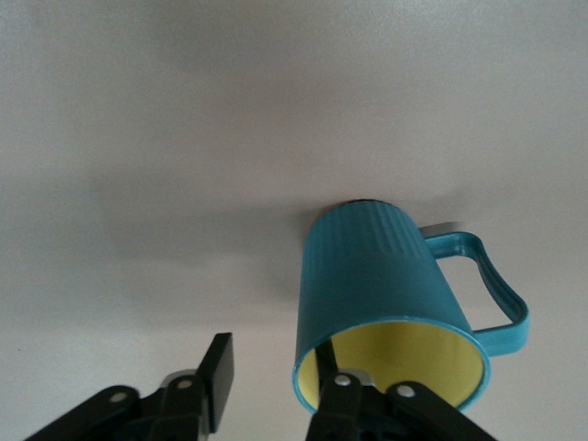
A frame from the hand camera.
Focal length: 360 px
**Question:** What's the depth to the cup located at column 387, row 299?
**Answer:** 14 centimetres, roughly.

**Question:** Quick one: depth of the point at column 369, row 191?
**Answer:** Somewhere near 21 centimetres.

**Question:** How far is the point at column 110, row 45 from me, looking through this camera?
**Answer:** Maybe 17 centimetres.

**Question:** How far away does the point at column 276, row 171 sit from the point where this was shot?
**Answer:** Maybe 20 centimetres.

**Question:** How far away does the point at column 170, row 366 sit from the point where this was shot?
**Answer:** Estimated at 30 centimetres.

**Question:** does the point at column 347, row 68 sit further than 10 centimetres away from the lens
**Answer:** Yes

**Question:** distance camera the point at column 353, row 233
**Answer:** About 18 centimetres from the camera.

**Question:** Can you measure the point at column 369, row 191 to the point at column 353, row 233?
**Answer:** Around 4 centimetres.

